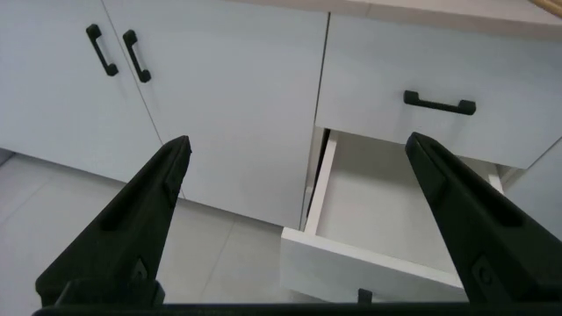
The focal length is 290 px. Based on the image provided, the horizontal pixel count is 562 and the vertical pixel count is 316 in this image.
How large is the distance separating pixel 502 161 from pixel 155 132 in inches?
28.49

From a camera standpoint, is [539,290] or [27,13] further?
[27,13]

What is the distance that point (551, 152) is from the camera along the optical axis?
44.7 cm

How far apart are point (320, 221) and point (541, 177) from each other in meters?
0.397

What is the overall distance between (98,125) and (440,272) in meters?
0.822

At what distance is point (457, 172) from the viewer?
10.2cm

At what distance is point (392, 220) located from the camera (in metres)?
0.610

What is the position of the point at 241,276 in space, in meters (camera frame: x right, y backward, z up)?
(-0.115, -0.872, -0.353)

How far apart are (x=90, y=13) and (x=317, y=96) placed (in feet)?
1.417

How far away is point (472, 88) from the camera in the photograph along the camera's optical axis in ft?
1.346

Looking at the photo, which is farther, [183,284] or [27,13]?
[183,284]

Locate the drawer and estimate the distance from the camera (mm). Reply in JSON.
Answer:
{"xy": [369, 233], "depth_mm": 592}

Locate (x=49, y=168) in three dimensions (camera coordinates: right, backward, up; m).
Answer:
(-0.913, -1.120, -0.031)

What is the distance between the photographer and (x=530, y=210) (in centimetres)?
54.2

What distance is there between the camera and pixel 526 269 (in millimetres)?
66

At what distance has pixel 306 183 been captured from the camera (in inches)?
26.33

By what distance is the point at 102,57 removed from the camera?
1.794 ft

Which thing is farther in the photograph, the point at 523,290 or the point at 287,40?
the point at 287,40
